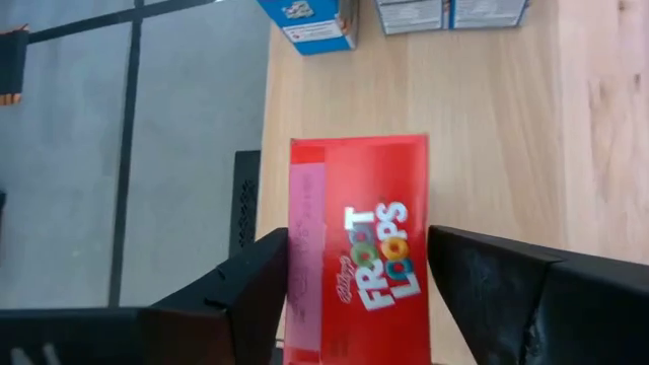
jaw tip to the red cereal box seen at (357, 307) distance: 2 cm
